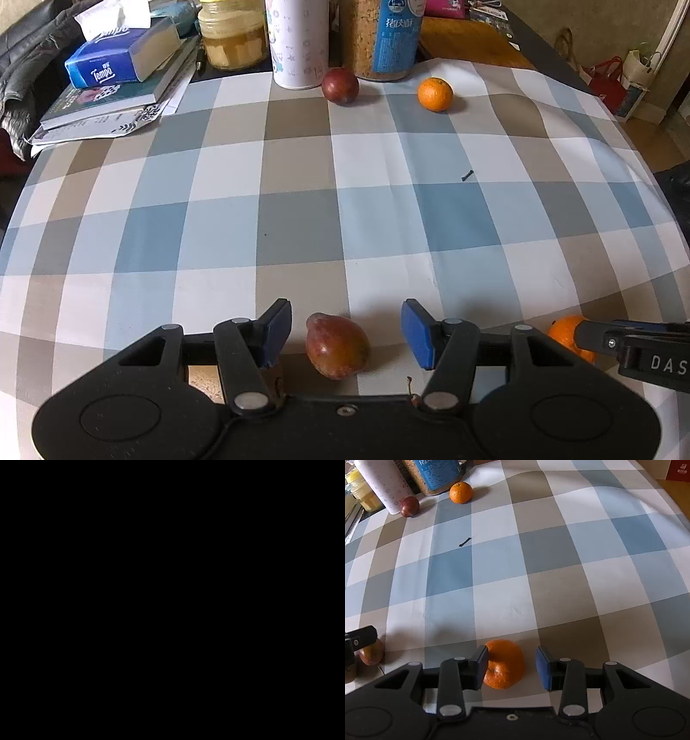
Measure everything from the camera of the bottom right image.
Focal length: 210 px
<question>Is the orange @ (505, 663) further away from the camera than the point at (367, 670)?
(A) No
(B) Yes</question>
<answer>A</answer>
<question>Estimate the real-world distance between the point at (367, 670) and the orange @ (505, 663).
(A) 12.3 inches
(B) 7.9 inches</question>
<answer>B</answer>
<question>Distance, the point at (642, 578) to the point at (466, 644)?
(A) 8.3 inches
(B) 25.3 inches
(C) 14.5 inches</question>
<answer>A</answer>
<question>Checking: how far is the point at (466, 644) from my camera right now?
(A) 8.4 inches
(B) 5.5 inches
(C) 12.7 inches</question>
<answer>A</answer>
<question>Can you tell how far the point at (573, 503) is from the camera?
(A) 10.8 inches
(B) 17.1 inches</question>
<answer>A</answer>
